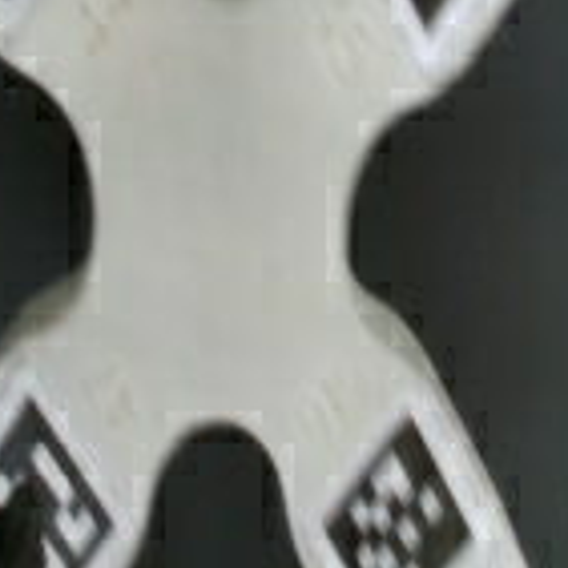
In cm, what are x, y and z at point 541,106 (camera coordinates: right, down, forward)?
(5.8, -2.2, 14.3)

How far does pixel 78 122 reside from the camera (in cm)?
9.5

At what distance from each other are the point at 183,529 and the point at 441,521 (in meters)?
0.070

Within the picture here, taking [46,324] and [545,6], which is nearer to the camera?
[46,324]

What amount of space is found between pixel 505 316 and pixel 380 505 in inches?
2.22

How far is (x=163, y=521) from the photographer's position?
0.524 feet

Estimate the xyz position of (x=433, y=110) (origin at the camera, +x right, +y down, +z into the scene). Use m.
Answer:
(0.033, -0.022, 0.142)

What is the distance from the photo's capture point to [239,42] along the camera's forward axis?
0.311ft

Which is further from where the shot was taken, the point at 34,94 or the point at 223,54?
the point at 34,94

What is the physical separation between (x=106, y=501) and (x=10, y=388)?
19 millimetres

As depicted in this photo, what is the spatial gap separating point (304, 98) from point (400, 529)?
47 mm

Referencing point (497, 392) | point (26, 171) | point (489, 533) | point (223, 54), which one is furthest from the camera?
point (497, 392)

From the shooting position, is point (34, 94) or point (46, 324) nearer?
point (46, 324)

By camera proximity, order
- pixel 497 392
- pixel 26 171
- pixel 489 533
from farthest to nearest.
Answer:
1. pixel 497 392
2. pixel 26 171
3. pixel 489 533

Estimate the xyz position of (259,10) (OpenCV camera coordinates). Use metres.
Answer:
(-0.004, -0.023, 0.094)

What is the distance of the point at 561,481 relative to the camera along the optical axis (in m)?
0.165

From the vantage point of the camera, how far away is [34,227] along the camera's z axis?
140 millimetres

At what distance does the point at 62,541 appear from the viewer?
11.1 cm

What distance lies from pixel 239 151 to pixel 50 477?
45 millimetres

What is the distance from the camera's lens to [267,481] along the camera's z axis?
15.7 centimetres

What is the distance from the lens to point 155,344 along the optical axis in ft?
0.343

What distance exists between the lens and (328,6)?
9.5 centimetres
